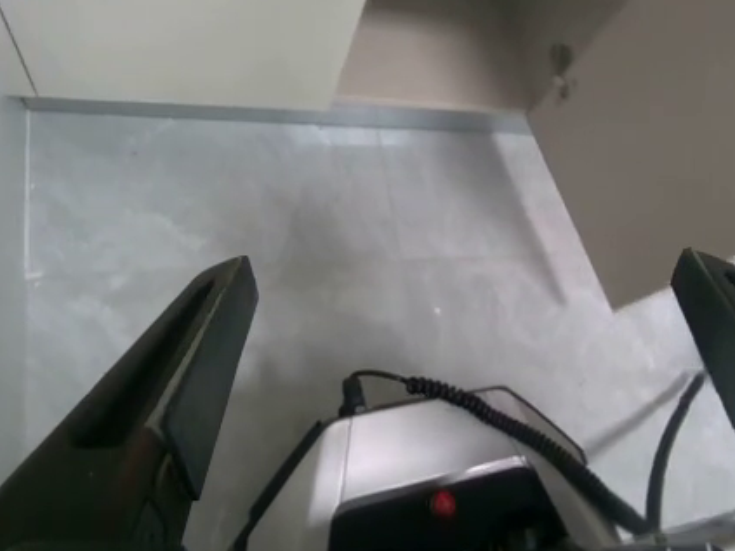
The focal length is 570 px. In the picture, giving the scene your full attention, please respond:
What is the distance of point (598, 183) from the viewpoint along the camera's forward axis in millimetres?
862

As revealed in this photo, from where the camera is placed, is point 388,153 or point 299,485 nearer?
point 299,485

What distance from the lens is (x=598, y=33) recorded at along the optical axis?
80.8cm

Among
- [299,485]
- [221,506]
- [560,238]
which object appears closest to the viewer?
[299,485]

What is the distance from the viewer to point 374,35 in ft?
3.033

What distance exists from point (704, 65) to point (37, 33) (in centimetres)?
76.9

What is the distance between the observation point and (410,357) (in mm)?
915

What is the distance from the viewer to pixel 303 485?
586mm

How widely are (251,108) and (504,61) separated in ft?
1.443

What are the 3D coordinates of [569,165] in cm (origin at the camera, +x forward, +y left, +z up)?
(91.3, -33.1, 18.0)

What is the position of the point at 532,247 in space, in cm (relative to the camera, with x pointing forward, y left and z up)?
(105.1, -31.1, 5.2)

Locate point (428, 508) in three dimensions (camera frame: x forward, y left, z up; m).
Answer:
(0.605, -0.066, -0.254)

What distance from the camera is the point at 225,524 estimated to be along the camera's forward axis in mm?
777

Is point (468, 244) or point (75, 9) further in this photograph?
point (468, 244)

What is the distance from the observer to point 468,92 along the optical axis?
3.075ft

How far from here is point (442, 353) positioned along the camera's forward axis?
0.930 metres

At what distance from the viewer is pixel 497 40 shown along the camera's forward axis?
0.996 meters

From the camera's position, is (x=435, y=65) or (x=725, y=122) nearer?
(x=725, y=122)

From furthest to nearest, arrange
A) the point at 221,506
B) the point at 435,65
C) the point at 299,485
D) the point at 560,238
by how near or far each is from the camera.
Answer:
1. the point at 560,238
2. the point at 435,65
3. the point at 221,506
4. the point at 299,485

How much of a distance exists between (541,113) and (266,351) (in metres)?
0.599

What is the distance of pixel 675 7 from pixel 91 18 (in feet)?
2.241

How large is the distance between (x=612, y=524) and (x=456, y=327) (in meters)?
0.393

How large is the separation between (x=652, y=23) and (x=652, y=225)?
0.268 meters
